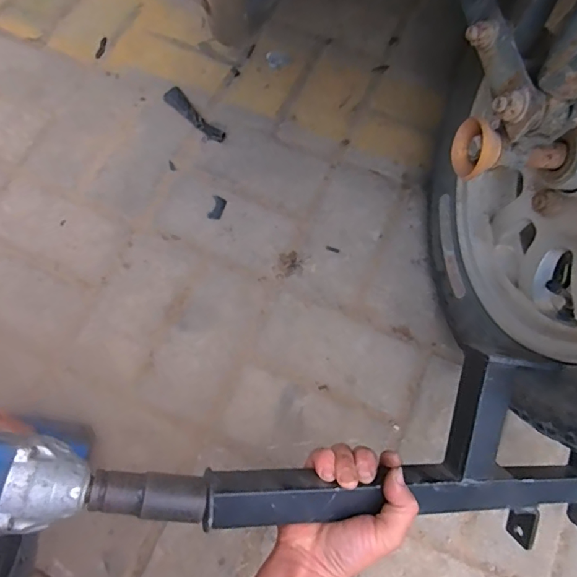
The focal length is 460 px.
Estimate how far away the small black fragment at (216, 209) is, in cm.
62.5
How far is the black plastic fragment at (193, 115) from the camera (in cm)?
66.2
